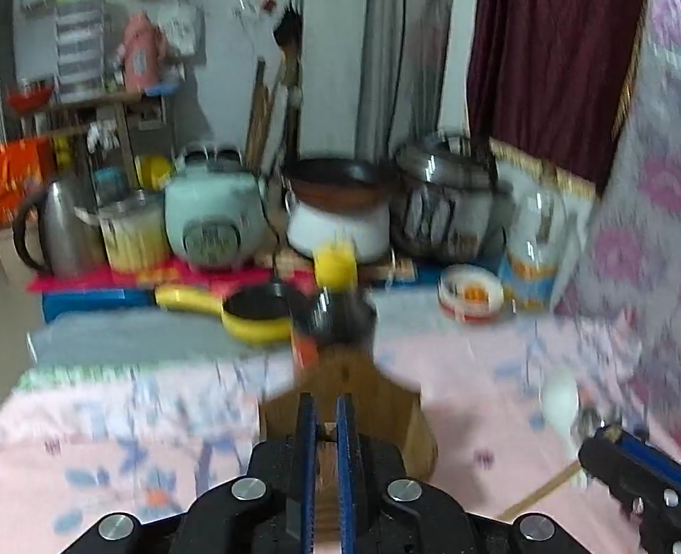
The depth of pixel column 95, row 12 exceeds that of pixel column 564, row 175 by 62.2 centimeters.
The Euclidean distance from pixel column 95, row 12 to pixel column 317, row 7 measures 106.5 centimeters.
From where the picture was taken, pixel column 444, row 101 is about 124.3 centimeters away.
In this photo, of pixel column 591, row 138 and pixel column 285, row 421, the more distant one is pixel column 591, row 138.
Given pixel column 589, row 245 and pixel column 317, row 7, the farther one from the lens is pixel column 317, row 7.
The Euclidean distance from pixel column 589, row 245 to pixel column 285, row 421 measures 64.4 centimeters.
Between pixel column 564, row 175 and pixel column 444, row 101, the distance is 57.8 centimeters.
